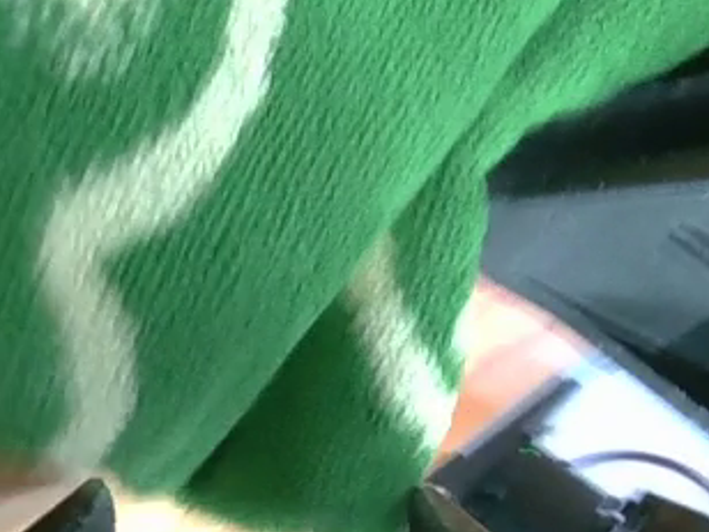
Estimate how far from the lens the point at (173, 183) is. 8.6 centimetres
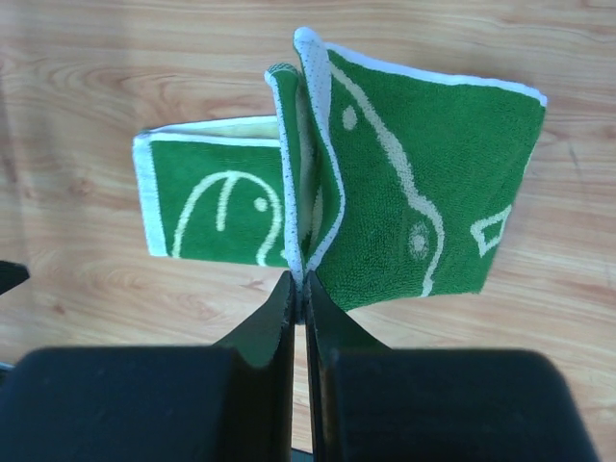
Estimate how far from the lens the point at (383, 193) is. 22.7 centimetres
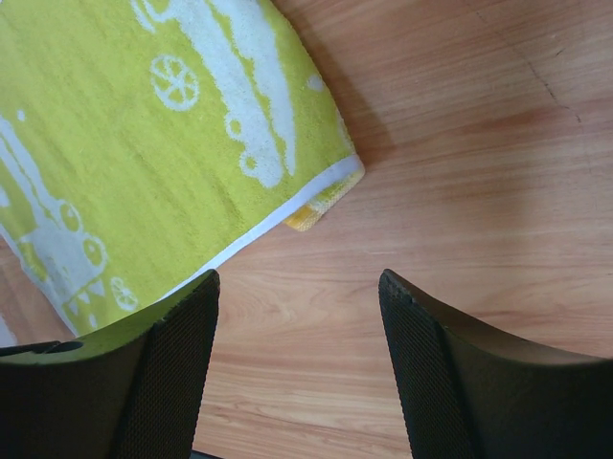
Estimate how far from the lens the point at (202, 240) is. 25.9 centimetres
